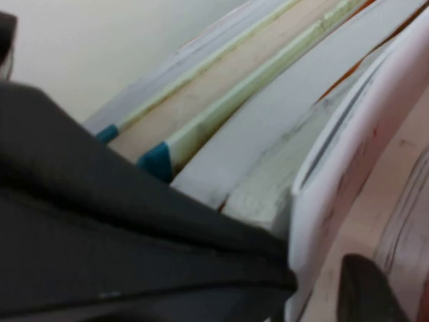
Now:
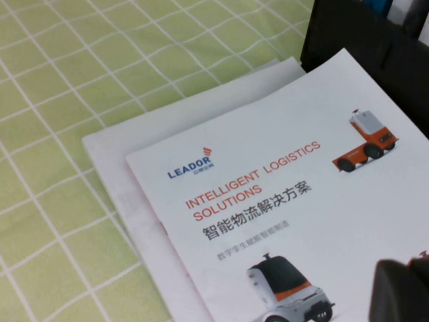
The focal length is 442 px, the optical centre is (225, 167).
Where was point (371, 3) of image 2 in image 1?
out of view
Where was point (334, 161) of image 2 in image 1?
out of view
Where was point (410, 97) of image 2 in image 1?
out of view
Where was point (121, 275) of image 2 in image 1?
out of view
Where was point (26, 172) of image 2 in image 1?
out of view
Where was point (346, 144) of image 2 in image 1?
out of view
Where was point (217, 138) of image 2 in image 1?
out of view
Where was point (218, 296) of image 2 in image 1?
out of view
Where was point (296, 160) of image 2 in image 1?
out of view
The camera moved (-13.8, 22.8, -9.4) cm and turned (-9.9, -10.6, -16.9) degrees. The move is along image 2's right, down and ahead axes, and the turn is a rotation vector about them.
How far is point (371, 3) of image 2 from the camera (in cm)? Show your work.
Same point in image 1: out of view, so can't triangulate
Depth by eye ≈ 38.3 cm
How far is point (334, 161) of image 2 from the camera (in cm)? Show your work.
Same point in image 1: out of view, so can't triangulate
Depth by eye ≈ 35.1 cm
